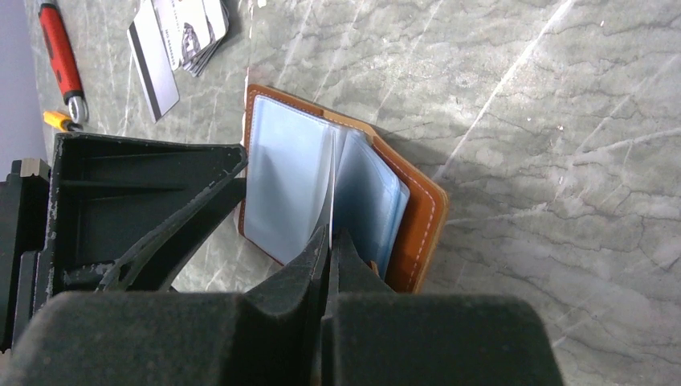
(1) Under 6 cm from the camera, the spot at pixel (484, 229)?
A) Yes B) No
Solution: B
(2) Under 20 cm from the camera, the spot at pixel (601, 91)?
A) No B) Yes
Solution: B
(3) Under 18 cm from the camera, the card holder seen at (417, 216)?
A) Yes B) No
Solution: A
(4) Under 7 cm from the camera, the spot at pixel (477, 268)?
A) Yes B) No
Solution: B
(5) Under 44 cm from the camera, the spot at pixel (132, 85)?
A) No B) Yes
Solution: B
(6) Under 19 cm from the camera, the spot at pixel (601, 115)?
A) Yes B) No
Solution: A
